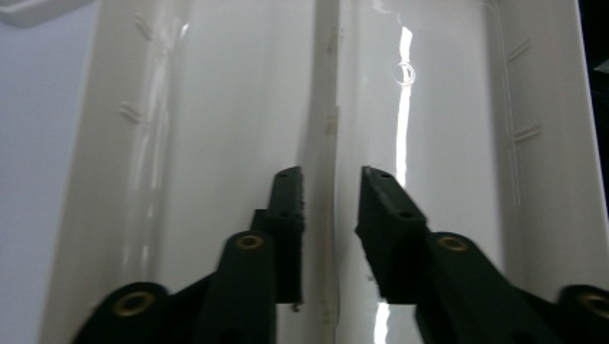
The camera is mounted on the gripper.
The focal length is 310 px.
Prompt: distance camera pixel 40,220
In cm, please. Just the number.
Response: 22.7

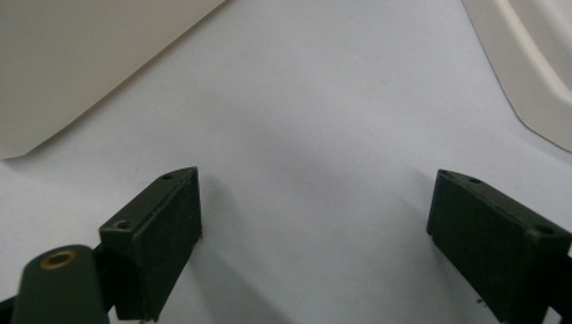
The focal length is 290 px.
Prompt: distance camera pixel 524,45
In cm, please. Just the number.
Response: 13.8

